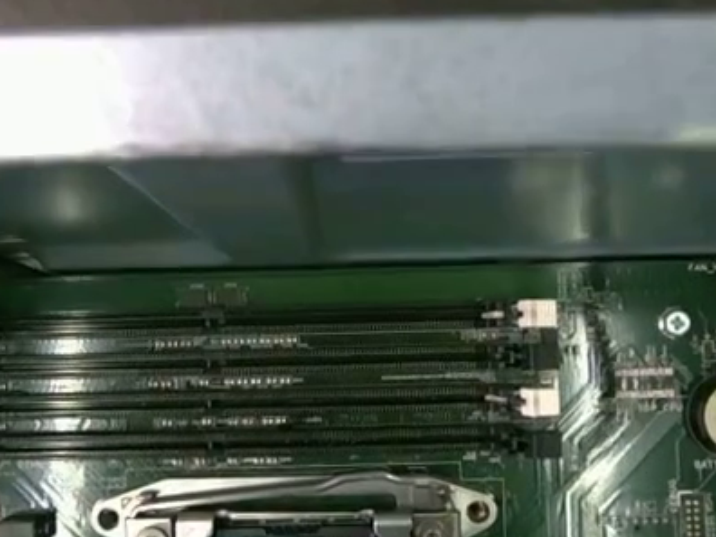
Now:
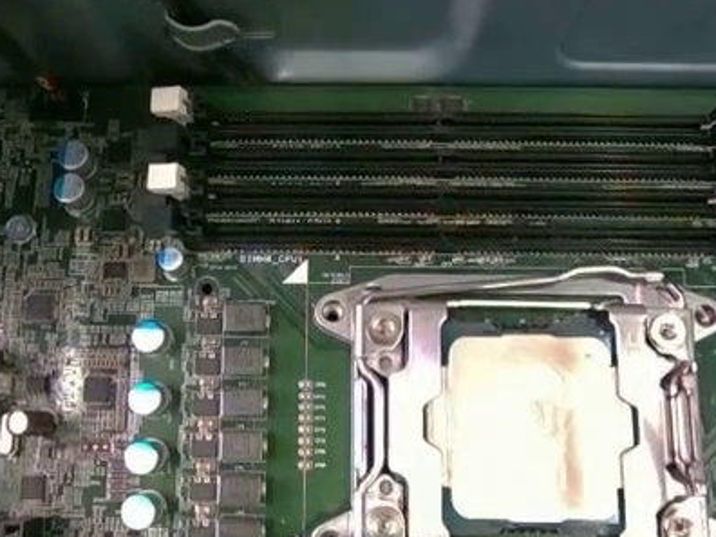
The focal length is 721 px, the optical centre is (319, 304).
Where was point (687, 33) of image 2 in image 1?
[450, 243]
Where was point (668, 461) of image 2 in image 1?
out of view
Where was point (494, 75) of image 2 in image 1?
[269, 262]
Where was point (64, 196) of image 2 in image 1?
out of view
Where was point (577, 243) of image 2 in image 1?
[352, 441]
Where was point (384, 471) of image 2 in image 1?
out of view
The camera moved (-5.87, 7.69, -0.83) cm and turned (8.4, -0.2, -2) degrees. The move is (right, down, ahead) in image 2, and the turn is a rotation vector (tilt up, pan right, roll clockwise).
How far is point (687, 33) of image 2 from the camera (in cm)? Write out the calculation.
In image 1: (450, 243)
Lens distortion: small
With the camera's turn undone = (450, 243) rotated by (-8.4, 0.2, 2) degrees = (453, 354)
Shift in y = 354 - 33 = 321 px
Pixels from centre = 354 - 304 = 50 px
Depth = (focal length * move down - pixels from centre * move ahead) / shift = (721 * 7.69 - 50 * (-0.83)) / 321 = (5544.49 - (-41.5)) / 321 = 5585.99 / 321 = 17.4 cm
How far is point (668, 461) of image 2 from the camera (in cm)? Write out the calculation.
In image 1: out of view, so can't triangulate
Depth by eye ≈ 16.8 cm
